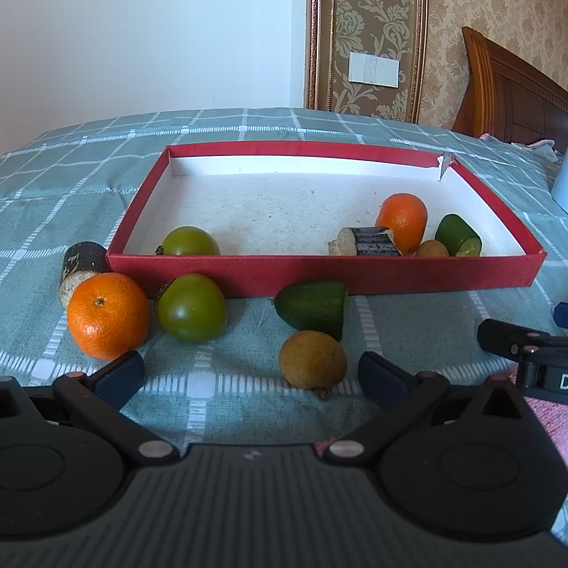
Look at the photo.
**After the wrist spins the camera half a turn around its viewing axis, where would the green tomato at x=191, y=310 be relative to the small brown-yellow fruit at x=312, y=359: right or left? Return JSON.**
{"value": "right"}

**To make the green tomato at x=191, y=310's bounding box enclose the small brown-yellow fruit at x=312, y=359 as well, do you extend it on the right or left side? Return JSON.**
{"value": "right"}

